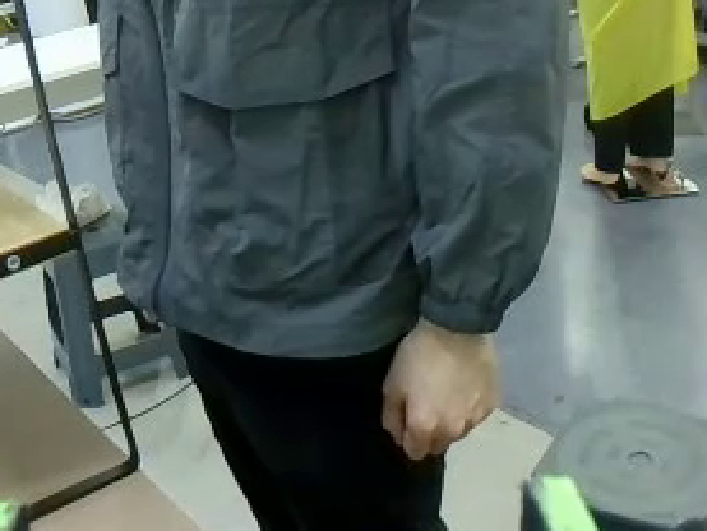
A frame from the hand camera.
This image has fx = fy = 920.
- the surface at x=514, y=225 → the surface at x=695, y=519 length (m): 0.686
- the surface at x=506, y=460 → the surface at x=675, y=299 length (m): 0.839
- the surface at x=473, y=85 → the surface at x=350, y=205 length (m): 0.146
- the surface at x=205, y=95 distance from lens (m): 0.646
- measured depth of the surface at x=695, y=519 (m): 1.069
